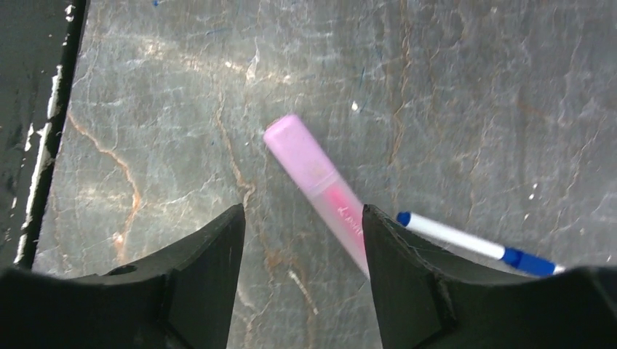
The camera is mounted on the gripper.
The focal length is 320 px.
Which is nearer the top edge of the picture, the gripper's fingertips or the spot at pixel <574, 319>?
the gripper's fingertips

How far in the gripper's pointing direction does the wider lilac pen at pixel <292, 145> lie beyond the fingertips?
42 millimeters

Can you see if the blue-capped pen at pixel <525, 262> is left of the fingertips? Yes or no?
no

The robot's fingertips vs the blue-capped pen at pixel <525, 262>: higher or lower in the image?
higher

